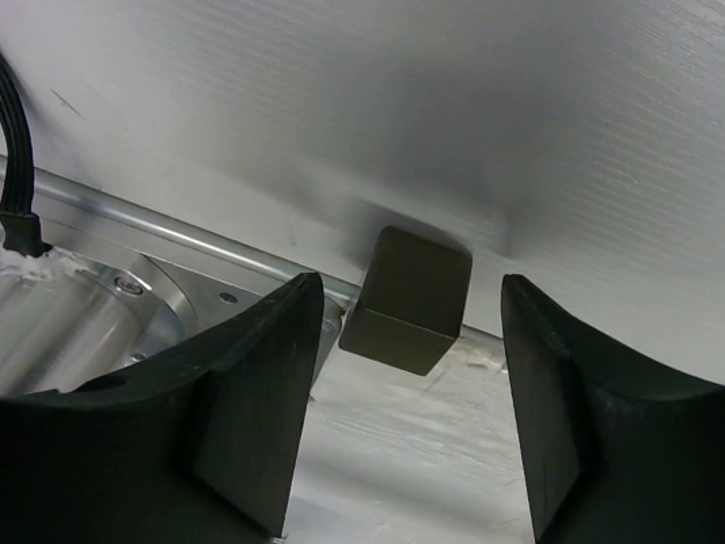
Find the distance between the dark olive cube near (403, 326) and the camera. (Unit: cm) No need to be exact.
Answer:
14
